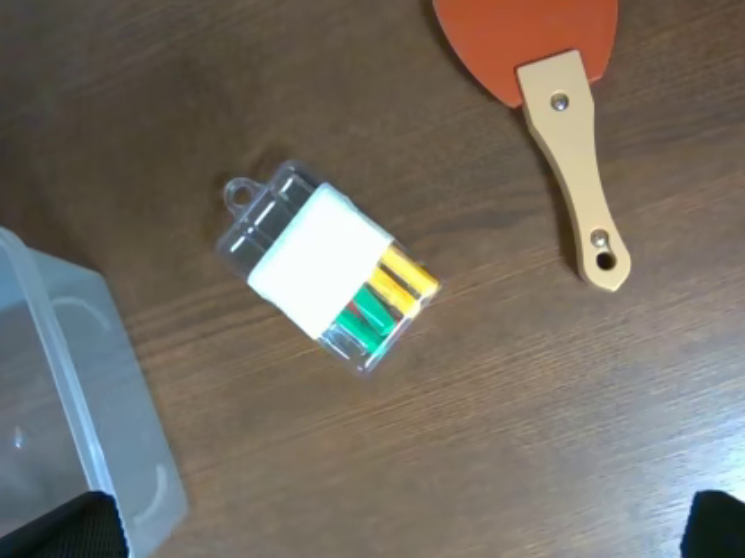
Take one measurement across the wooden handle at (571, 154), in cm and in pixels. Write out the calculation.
Actual size ≈ 13.0 cm
Edges: (545, 60), (611, 291)
Apparent size = √((611 − 545)² + (291 − 60)²) = 240 px
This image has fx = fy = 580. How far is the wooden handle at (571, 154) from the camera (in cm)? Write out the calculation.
Distance from the camera = focal length × actual size / apparent size = 580 × 13.0 / 240 = 31.4 cm
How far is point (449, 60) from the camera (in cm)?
33.7
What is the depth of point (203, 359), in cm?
35.2
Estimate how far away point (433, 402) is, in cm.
33.7
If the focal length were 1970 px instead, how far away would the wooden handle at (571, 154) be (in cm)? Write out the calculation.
Distance from the camera = focal length × actual size / apparent size = 1970 × 13.0 / 240 = 106.7 cm
